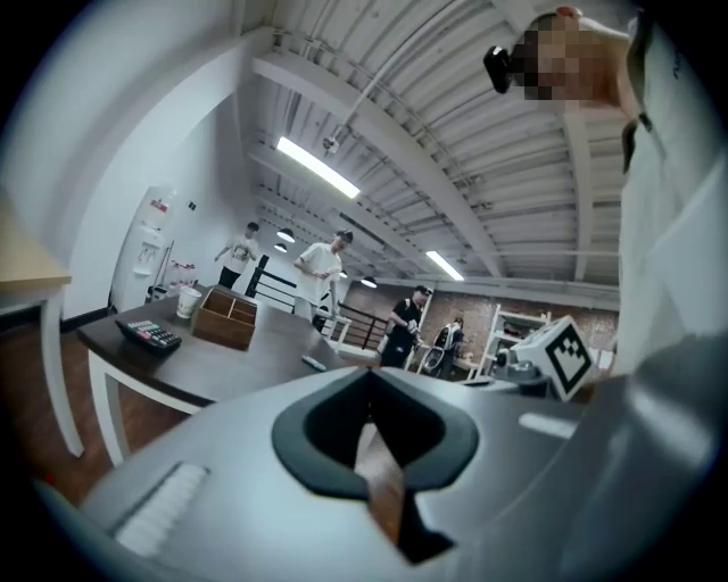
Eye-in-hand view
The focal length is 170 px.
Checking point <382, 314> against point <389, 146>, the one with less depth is point <389, 146>.
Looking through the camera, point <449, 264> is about 319 centimetres away.
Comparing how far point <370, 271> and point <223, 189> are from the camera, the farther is point <370, 271>.
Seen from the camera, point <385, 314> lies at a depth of 515 centimetres.
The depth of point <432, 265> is 461 centimetres.
